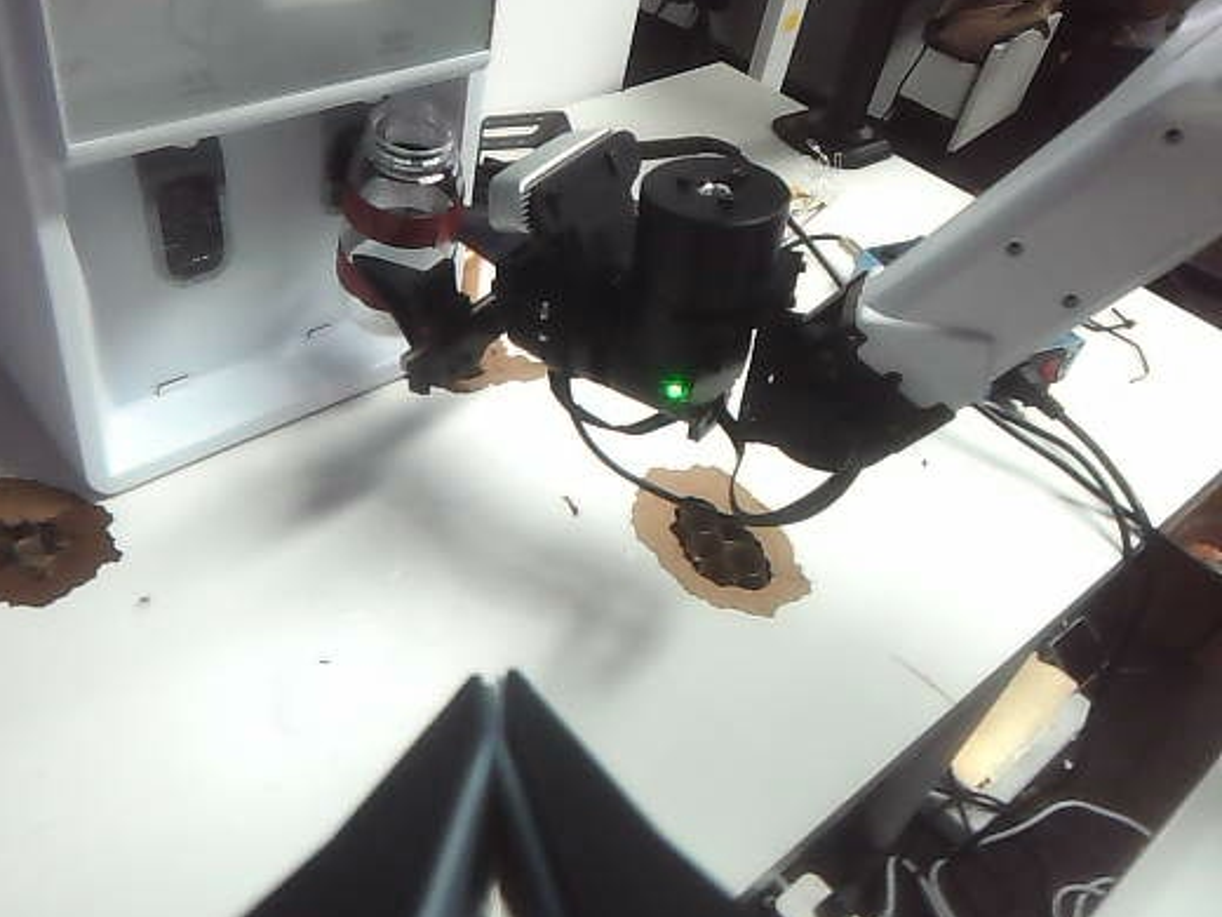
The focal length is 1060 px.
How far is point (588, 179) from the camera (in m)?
0.466
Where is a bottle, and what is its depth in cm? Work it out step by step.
Location: (393, 262)
Endpoints: (344, 215), (456, 222)
Apparent span = √((456 - 344)² + (222 - 215)²) = 112 px
True span ≈ 5.9 cm
Depth = focal length × true span / apparent span = 1060 × 5.9 / 112 = 55.8 cm
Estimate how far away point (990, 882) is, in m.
1.230
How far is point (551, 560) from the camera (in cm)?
59.0
